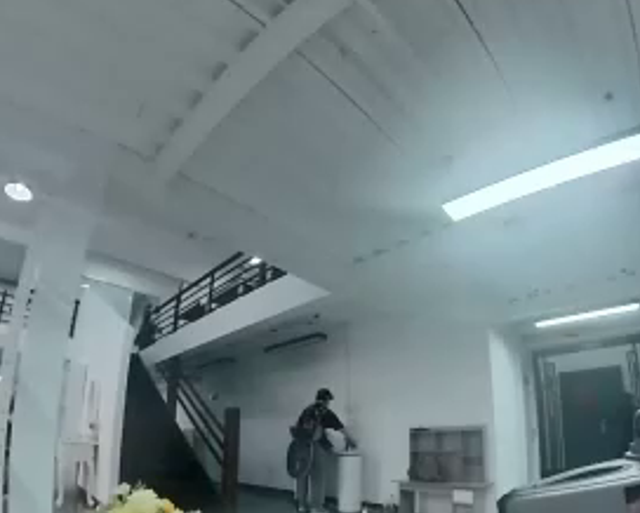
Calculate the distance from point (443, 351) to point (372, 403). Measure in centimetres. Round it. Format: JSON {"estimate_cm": 112}
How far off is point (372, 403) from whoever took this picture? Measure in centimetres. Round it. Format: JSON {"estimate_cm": 416}
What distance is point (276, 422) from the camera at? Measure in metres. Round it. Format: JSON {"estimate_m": 5.04}
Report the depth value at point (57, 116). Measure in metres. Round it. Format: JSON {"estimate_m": 1.97}
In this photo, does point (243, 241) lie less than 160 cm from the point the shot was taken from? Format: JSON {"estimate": false}
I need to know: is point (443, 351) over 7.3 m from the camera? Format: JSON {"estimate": false}
